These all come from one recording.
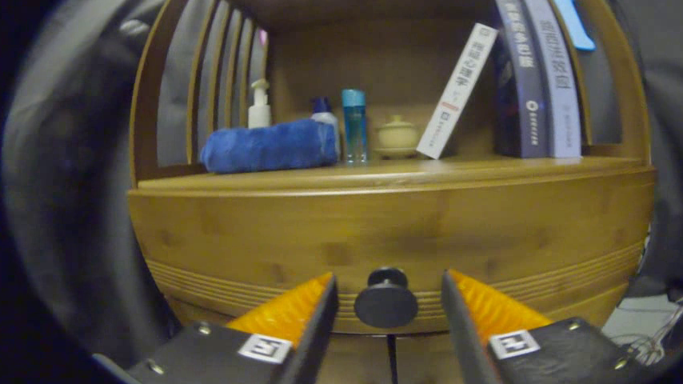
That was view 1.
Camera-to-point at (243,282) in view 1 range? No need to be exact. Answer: 21 centimetres
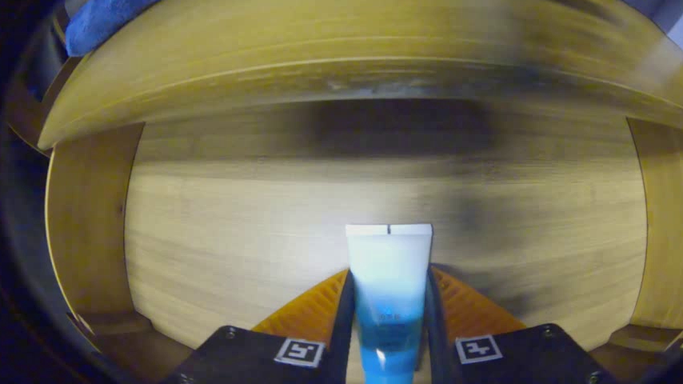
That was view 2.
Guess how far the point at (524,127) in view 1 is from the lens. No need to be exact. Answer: 25 centimetres
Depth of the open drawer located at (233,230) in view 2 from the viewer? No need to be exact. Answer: 16 centimetres
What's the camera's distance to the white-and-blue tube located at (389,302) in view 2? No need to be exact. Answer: 12 centimetres
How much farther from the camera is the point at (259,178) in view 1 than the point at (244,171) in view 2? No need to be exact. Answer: 5 centimetres
